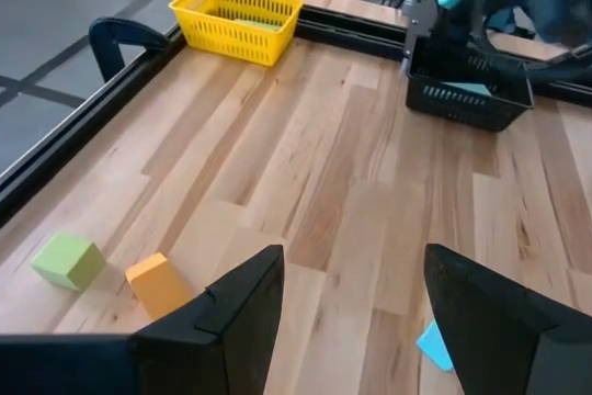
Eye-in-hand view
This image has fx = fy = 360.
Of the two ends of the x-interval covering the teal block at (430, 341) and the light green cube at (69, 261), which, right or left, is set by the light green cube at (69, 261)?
left
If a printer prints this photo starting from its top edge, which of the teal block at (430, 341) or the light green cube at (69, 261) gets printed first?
the light green cube
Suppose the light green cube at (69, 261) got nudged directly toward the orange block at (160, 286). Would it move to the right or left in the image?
right
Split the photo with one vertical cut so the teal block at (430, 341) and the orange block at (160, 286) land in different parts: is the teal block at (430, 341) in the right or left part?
right
